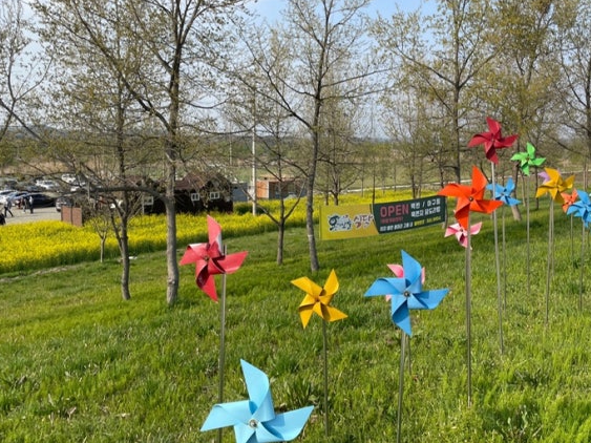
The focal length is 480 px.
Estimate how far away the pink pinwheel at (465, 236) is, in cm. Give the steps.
Edge pixels: (444, 233), (479, 232)
Real span: about 36.4 cm
Span in pixels = sqrt((479 - 444)^2 + (233 - 232)^2) = 35 px
Depth = focal length * real span / span in pixels = 480 * 36.4 / 35 = 499.2 cm
